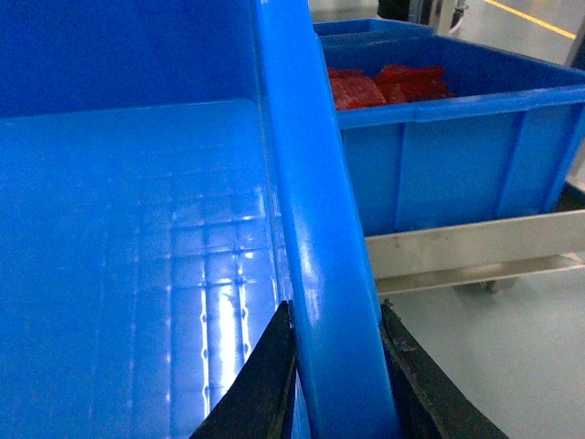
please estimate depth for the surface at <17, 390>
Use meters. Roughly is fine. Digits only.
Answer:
0.20
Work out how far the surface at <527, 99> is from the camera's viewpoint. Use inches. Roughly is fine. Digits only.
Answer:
15
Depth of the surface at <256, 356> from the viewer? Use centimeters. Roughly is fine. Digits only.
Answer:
7
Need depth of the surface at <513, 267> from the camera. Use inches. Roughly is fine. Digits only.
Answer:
20
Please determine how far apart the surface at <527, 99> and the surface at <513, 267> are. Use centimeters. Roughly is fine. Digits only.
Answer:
24
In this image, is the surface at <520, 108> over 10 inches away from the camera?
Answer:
Yes
